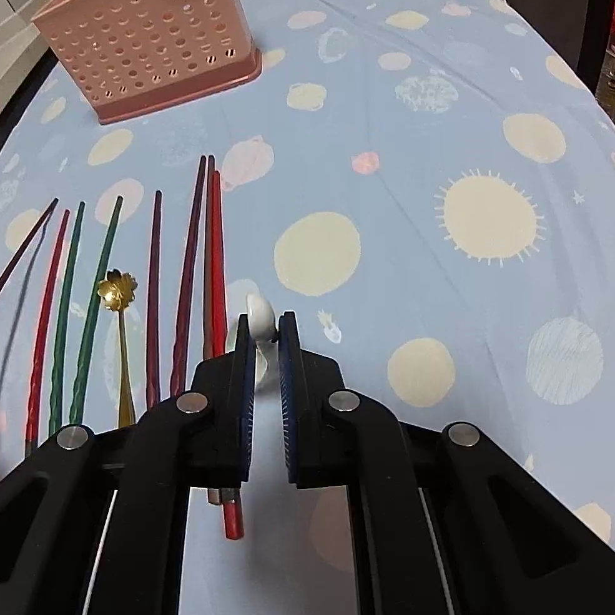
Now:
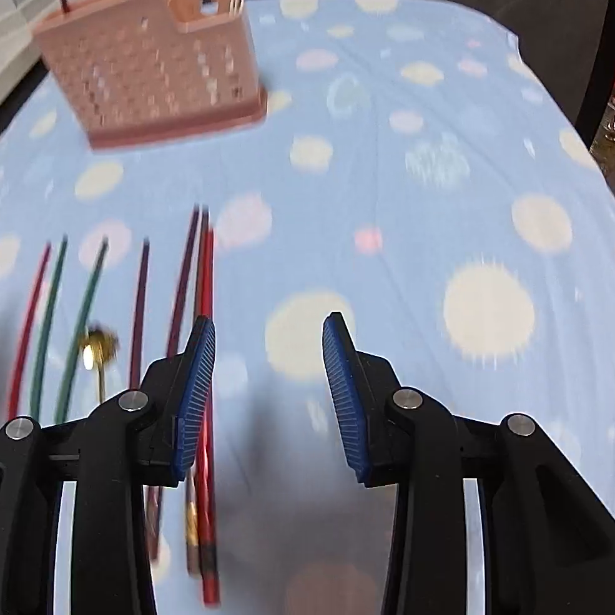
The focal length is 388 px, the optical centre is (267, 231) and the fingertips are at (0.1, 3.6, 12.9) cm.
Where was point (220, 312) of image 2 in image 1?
[229, 241]
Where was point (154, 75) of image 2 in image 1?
[152, 47]
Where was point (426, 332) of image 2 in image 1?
[428, 237]
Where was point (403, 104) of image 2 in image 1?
[391, 47]
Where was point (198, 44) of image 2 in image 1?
[190, 13]
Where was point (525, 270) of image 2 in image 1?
[522, 179]
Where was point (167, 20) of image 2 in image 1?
out of view
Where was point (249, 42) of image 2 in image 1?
[238, 5]
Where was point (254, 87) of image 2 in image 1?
[247, 46]
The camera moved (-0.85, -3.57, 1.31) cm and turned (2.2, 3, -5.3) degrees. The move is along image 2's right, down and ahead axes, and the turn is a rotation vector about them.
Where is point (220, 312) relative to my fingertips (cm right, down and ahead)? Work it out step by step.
In image 1: (229, 241)
Lens distortion: small
Without the rotation = (229, 241) rotated by (-2.2, -3, 5.3) degrees = (207, 251)
Disparity in y = 251 - 312 = -61 px
Pixels from centre = 251 - 231 = 20 px
Depth = (focal length * move down - pixels from centre * move ahead) / disparity = (388 * (-3.57) - 20 * 1.31) / (-61) = (-1385.16 - 26.2) / (-61) = -1411.36 / (-61) = 23.1 cm
Right of the camera = (x - centre x) * depth / focal length = (220 - 267) * 23.1 / 388 = -2.8 cm
Down from the camera = (y - centre y) * depth / focal length = (312 - 231) * 23.1 / 388 = 4.8 cm
Offset = (right, down, depth) - fingertips = (-2.8, 4.8, 23.1) - (0.1, 3.6, 12.9) = (-2.9, 1.2, 10.2) cm
Between the fingers? no
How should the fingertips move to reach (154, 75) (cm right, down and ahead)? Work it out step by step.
In image 1: (152, 47)
Lens distortion: too large to triangulate
Estimated depth ~ 29.3 cm
Right of the camera ~ -9.4 cm
Down from the camera ~ -12.9 cm
Offset = (right, down, depth) - fingertips = (-9.4, -12.9, 29.3) - (0.1, 3.6, 12.9) = (-9.5, -16.5, 16.4) cm
Between the fingers? no
